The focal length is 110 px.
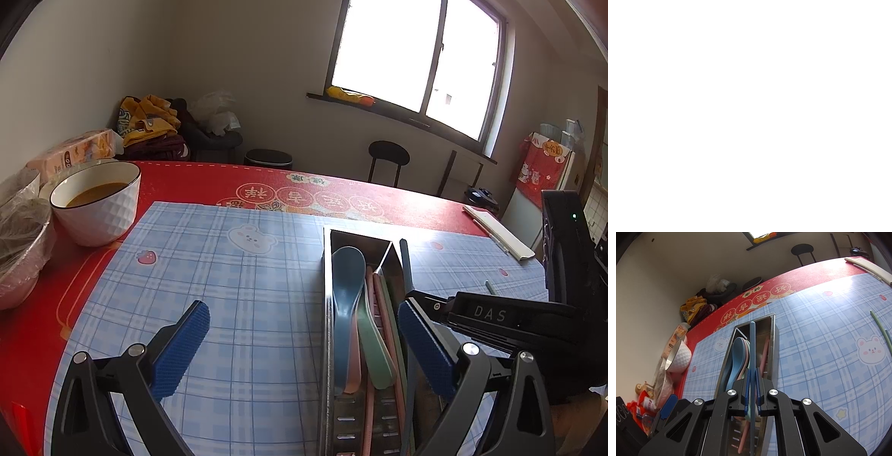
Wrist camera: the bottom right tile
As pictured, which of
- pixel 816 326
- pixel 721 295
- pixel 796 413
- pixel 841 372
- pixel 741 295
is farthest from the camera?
pixel 721 295

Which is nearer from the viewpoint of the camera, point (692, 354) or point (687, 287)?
point (692, 354)

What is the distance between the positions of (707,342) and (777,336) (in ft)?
0.917

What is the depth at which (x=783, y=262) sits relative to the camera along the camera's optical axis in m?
0.807

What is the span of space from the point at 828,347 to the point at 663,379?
1.654ft

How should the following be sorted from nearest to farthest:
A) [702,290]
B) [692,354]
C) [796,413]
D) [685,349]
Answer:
[796,413], [685,349], [692,354], [702,290]

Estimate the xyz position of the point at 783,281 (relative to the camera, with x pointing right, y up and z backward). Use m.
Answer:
(0.115, 0.236, -0.324)

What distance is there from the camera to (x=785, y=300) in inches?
10.15

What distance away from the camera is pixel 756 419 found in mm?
130

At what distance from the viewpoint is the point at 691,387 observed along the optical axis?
274mm

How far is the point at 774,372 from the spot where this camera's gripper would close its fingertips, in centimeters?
3.0

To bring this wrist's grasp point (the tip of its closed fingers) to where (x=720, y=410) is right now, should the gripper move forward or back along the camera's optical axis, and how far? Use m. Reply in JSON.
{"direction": "back", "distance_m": 0.070}

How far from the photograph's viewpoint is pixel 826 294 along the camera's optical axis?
0.617 ft

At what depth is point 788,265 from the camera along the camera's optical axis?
82.9 cm

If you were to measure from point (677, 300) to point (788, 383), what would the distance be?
3.708 ft

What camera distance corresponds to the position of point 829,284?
0.197 meters

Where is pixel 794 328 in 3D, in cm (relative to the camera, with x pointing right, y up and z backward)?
(8.2, 3.5, -19.3)

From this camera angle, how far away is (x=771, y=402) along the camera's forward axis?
0.069 m

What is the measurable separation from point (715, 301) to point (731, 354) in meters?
0.815

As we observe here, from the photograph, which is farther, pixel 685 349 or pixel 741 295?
pixel 741 295

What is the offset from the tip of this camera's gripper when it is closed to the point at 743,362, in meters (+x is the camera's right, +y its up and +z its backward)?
(-0.015, 0.010, -0.045)

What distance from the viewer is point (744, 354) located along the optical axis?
17.7 cm

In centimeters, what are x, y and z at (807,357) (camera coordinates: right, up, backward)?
(8.6, -1.6, -14.9)

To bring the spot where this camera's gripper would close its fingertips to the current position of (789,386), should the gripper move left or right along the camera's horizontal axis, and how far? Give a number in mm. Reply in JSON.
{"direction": "right", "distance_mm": 54}

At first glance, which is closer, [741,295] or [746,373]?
[746,373]

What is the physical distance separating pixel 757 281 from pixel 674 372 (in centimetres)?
95.8

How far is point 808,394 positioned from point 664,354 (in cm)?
72.9
